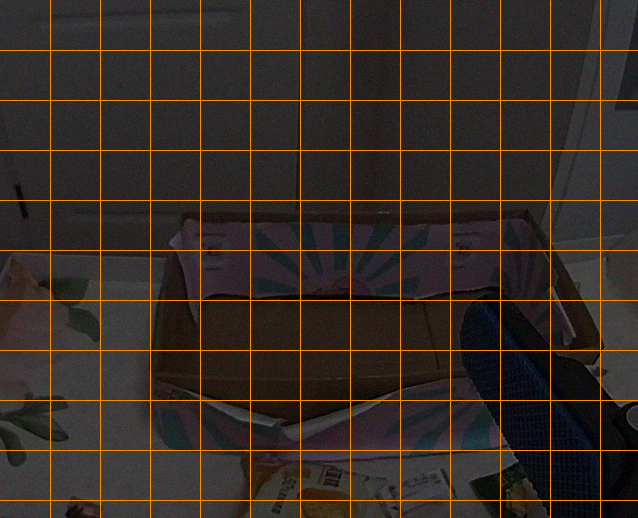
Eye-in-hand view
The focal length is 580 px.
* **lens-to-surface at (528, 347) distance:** 3.8 inches
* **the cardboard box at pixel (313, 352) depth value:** 19.9 inches
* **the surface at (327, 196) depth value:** 59.6 inches
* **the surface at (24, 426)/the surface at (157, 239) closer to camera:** The surface at (24, 426)
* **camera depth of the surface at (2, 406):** 16.8 inches
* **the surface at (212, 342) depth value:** 19.6 inches
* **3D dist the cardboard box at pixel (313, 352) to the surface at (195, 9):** 36.1 inches
